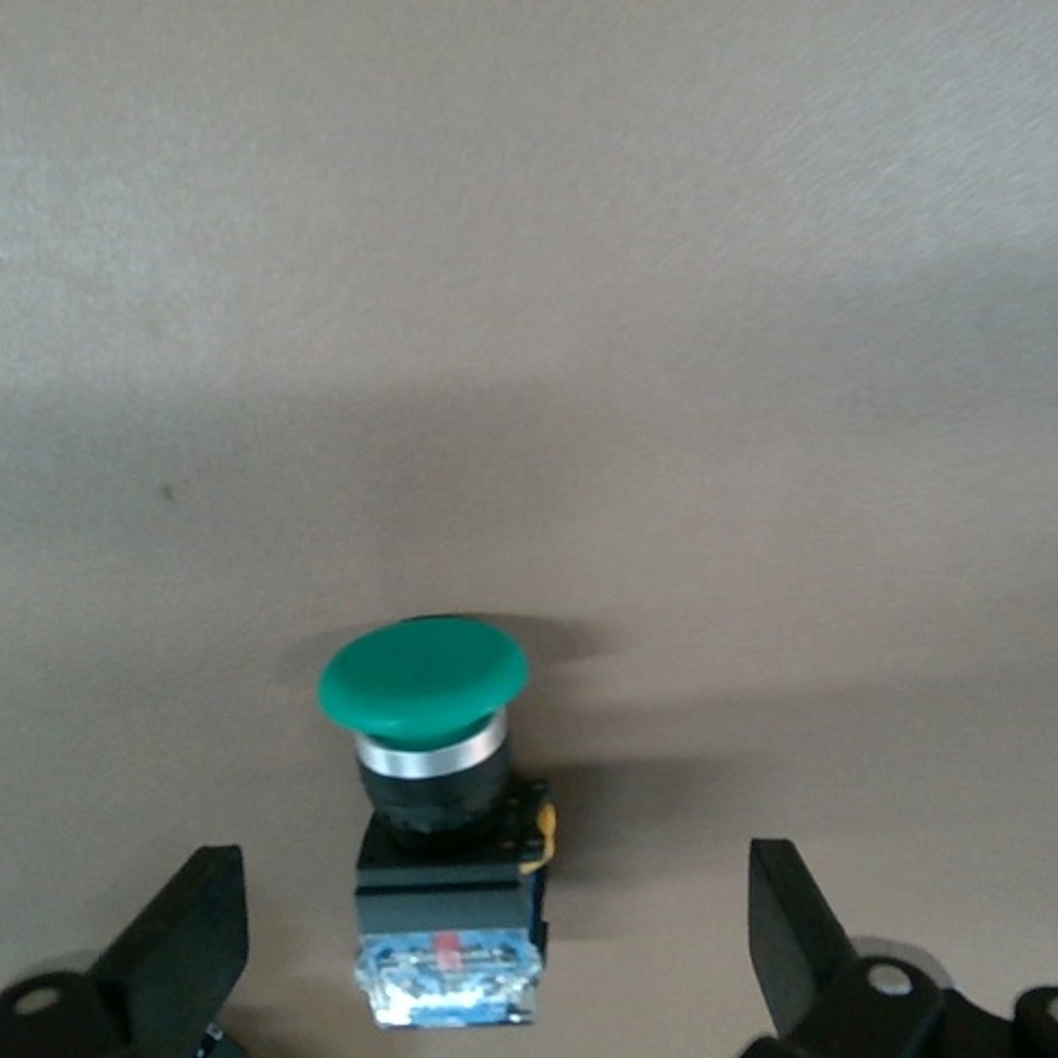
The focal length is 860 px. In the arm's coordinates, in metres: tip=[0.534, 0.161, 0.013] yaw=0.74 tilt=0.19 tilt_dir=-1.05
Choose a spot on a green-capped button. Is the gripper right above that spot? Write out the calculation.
Green-capped button: at (430, 827)
Going straight down, the gripper lands at: (502, 861)
Gap right in the image ≈ -0.013 m
Gap up in the image ≈ 0.009 m
Image right, in the arm's axes = (cos(yaw), sin(yaw)) = (cos(0.74), sin(0.74)) = (0.738, 0.674)
Image up, in the arm's axes = (-sin(yaw), cos(yaw)) = (-0.674, 0.738)
Move = gap right × image right + gap up × image up = -0.013 × (0.738, 0.674) + 0.009 × (-0.674, 0.738) = (-0.016, -0.002) m
Goal = tip + move = (0.534, 0.161) + (-0.016, -0.002) = (0.518, 0.159) m
Length of the move = √((-0.016)² + (-0.002)²) = 0.016 m
Lined up (within 0.02 m)? 0.016 < 0.02, so yes
